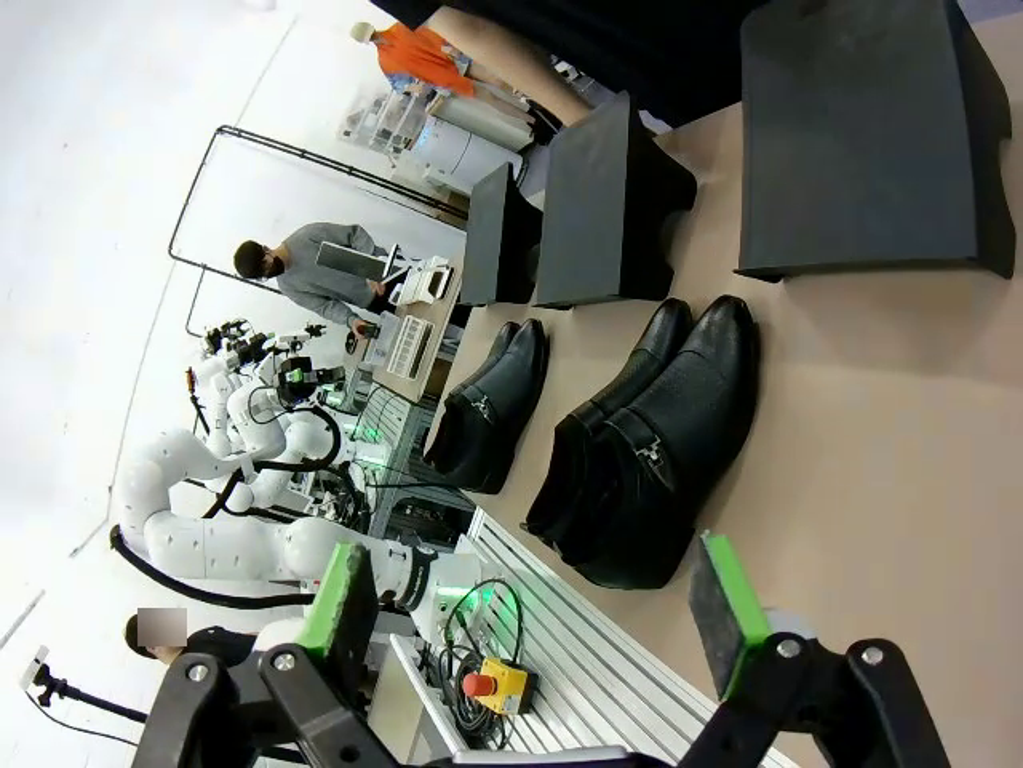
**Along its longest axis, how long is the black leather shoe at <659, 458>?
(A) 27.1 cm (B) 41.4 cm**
(A)

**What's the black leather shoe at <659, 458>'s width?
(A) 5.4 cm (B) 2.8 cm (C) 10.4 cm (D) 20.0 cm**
(C)

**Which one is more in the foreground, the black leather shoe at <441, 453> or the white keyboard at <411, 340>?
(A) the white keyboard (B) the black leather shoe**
(B)

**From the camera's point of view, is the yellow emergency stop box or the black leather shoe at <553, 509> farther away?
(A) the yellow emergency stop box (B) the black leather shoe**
(A)

